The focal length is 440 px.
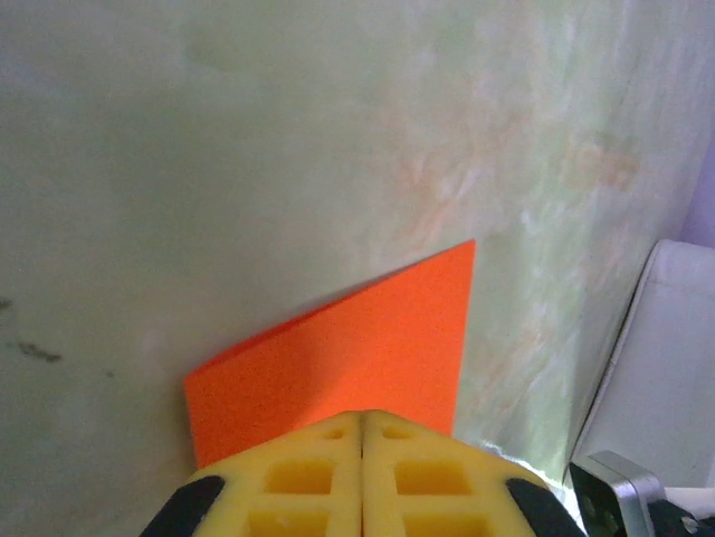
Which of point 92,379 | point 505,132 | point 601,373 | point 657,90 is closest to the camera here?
point 92,379

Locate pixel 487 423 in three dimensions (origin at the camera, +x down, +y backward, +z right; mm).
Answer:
(70, -197, 59)

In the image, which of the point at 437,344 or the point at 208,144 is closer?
the point at 208,144

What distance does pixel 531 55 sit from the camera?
0.132 m

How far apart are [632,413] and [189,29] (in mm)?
419

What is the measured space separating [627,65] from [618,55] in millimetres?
17

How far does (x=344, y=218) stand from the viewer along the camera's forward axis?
93mm

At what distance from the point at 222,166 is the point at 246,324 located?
30 mm

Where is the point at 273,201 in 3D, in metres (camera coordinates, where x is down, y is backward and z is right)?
(-0.012, -0.079, -0.015)

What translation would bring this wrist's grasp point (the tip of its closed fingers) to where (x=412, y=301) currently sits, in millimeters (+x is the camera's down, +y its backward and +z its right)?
(-21, -25, 14)

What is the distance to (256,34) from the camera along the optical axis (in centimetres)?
6.8

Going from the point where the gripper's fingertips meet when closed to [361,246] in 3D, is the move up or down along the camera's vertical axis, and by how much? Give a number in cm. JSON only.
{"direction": "up", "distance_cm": 3.5}

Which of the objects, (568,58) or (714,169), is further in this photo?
(714,169)

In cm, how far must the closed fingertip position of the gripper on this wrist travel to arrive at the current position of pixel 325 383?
1.2

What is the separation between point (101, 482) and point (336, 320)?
0.052 m

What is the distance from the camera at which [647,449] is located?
0.347m

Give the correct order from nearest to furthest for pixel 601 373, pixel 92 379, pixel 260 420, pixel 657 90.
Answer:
pixel 92 379 < pixel 260 420 < pixel 657 90 < pixel 601 373

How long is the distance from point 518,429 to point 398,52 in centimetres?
21.1

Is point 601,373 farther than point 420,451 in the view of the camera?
Yes

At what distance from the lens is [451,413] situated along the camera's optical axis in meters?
0.162

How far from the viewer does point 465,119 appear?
0.381 ft

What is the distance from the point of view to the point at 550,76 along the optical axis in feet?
0.478

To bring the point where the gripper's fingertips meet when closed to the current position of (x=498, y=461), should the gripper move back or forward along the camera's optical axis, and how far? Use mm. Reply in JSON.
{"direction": "back", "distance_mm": 26}

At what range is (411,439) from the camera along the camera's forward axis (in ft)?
0.252

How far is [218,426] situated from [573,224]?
0.609 ft

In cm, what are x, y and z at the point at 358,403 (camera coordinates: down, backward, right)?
(3.5, -11.5, 0.0)

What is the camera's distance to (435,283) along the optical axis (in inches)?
5.02
